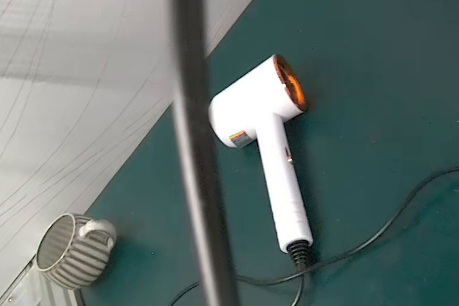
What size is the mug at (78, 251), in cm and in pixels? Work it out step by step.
True size ~ 10.7 cm
Endpoints: (43, 237), (106, 263)
Size in pixels = sqrt((106 - 43)**2 + (263 - 237)**2) = 68 px
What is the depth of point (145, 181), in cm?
68.1
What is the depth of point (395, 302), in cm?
35.7
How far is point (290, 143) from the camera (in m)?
0.53
